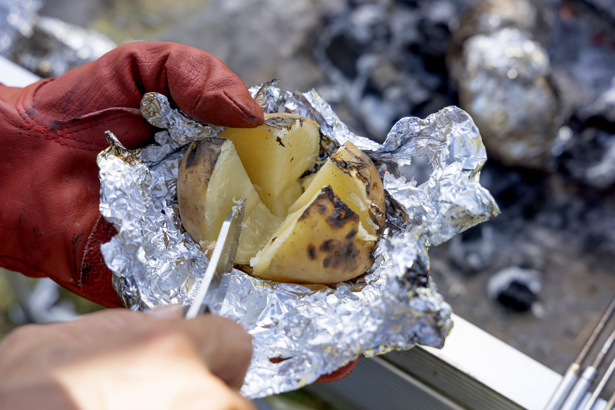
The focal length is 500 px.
The true width of the charcoal at pixel (515, 288) is 3.7 cm.
The crumpled foil wrapper at pixel (301, 307) has a width of 16.8 cm.
Depth comparison of the charcoal at pixel (515, 288) and the knife at pixel (221, 256): the farther is the charcoal.
